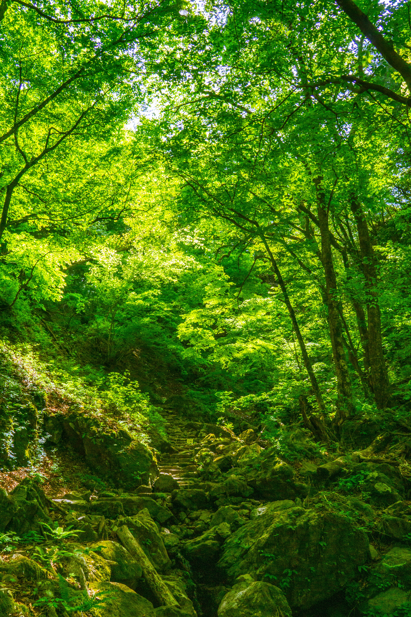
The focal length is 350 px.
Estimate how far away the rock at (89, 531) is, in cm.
446.1
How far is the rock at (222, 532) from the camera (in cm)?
591.8
